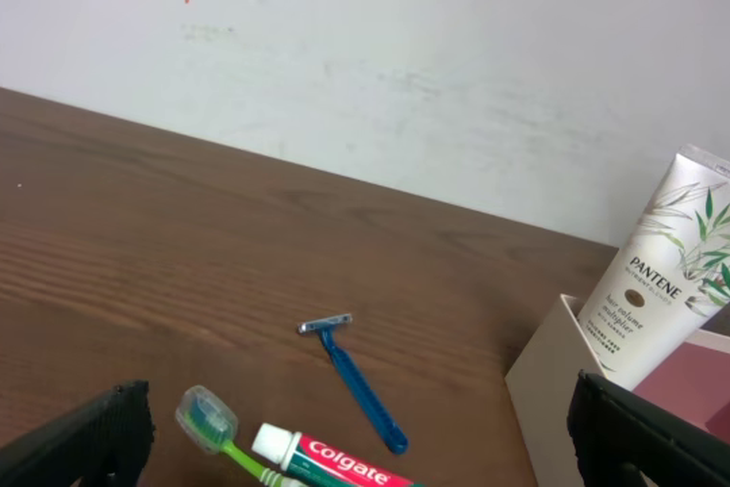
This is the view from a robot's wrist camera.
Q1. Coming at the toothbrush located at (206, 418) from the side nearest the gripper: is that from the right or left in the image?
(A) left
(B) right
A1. B

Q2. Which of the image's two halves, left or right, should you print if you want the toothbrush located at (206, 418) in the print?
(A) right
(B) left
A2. B

